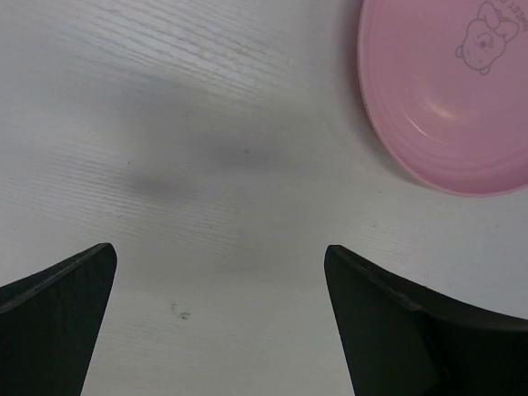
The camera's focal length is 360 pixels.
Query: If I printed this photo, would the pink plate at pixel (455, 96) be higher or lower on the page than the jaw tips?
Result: higher
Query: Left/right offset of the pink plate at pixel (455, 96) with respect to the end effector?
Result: 15.4 cm right
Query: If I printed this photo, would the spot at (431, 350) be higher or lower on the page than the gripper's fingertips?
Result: lower
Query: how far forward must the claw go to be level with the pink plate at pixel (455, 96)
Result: 12.8 cm
